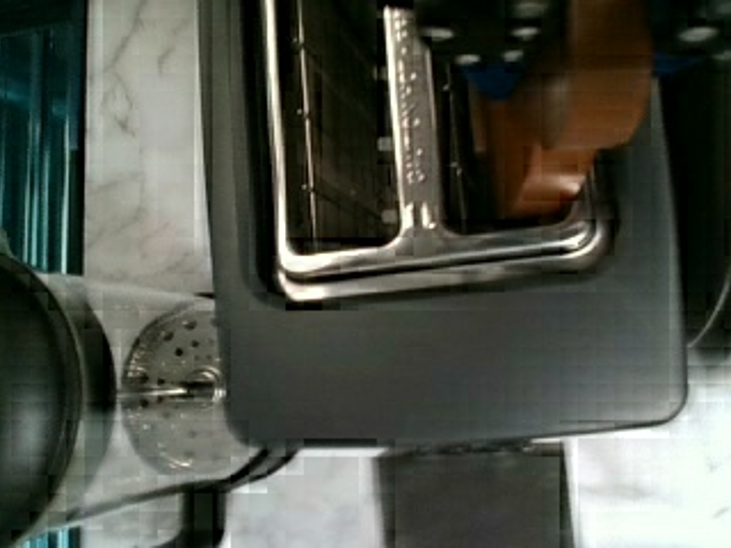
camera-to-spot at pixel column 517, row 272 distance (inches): 7.6
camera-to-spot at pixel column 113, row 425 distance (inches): 9.4
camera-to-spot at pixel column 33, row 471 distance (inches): 8.5
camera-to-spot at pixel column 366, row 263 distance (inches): 8.2
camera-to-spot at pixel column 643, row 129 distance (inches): 7.3
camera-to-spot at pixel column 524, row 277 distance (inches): 7.6
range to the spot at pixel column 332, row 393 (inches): 8.0
